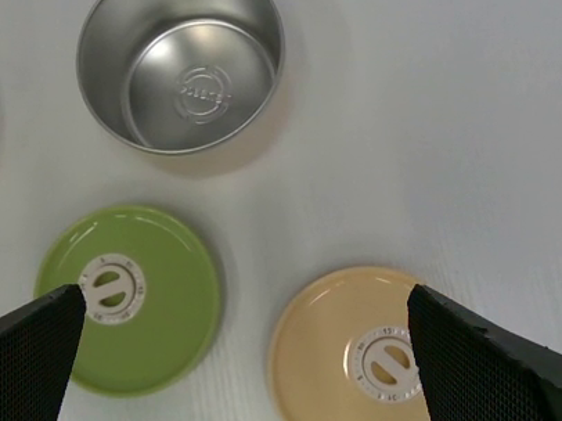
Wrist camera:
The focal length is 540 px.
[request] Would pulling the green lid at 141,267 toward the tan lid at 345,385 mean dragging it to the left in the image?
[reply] No.
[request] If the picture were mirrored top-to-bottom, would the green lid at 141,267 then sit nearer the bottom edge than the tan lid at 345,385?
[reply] Yes.
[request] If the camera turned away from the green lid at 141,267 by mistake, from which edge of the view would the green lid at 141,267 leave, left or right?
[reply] Left.
